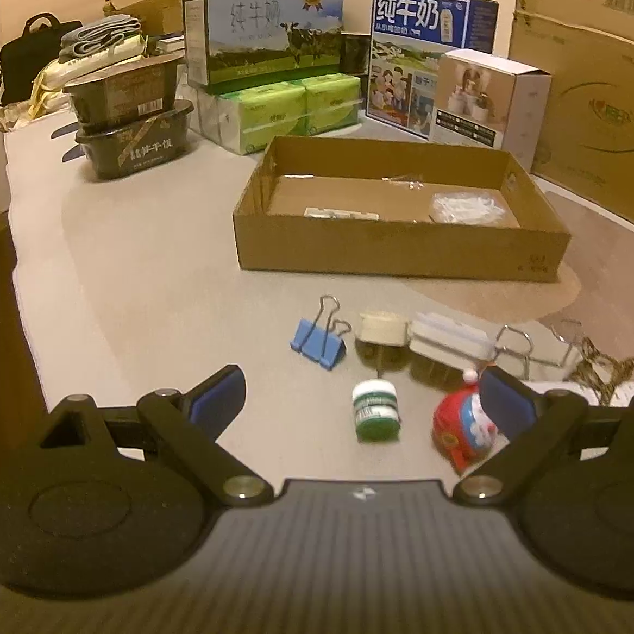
Question: To make space for a caption beside the glossy red-and-white toy, away from the blue binder clip, should the image be padded on the left or right edge?
Answer: right

Question: If this photo were rotated 180 degrees, which side would the flat white rectangular case at (448, 340) be on, right or left?
Answer: left

Question: Reading the photo as a north-up map, which of the cream round plug or the glossy red-and-white toy would you reach first when walking in from its southern edge?
Answer: the glossy red-and-white toy

